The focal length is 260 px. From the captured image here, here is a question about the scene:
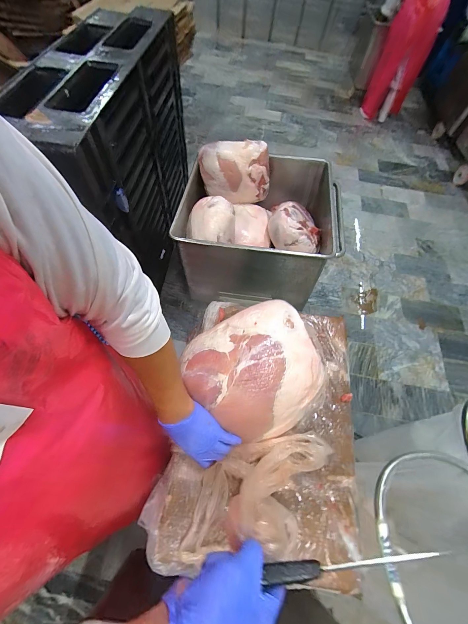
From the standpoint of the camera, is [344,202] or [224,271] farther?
[344,202]

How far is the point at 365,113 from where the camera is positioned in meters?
2.170

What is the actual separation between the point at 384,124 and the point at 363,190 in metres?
0.741

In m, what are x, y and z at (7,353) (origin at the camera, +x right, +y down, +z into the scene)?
(-0.147, 0.027, 0.166)

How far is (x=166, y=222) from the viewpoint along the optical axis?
1540 mm

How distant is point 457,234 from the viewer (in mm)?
1723

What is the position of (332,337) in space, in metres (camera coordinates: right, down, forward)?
(0.269, 0.071, 0.698)

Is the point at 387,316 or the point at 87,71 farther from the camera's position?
the point at 387,316

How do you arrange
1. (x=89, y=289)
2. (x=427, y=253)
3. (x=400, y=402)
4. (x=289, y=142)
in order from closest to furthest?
(x=89, y=289) → (x=400, y=402) → (x=427, y=253) → (x=289, y=142)

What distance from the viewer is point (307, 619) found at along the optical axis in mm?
612

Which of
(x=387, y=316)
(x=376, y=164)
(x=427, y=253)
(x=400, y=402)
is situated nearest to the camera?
(x=400, y=402)

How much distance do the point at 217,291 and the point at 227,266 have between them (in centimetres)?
20.0

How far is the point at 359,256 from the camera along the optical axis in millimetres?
1736

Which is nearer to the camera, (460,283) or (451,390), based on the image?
(451,390)

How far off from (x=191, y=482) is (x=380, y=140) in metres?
2.677

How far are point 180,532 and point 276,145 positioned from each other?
109.19 inches

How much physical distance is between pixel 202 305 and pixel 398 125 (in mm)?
2217

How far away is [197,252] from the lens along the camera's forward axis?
104.6 centimetres

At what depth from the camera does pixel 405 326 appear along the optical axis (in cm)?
150.8

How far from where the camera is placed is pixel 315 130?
7.752ft

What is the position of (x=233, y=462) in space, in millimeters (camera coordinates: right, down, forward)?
(-2, 311, 531)

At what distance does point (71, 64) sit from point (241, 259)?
36.36 inches

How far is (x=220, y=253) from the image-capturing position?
1030 millimetres
